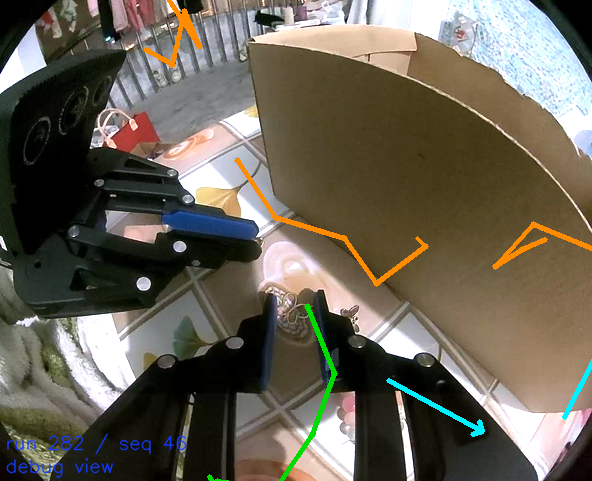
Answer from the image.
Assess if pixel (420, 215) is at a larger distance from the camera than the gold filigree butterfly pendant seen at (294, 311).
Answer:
no
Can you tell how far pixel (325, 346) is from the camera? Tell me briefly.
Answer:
8.0 cm from the camera.
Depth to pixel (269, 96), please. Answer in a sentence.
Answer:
That's 8.6 cm.
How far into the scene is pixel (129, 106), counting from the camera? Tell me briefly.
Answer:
Estimated at 144.7 cm.
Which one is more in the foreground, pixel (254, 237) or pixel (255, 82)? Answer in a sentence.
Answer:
That would be pixel (255, 82).
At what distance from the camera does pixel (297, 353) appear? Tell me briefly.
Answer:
Around 11.3 cm.
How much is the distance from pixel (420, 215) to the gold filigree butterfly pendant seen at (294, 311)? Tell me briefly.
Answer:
roughly 8.4 cm
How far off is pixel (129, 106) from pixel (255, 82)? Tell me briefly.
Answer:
Best guess: 240.8 cm.
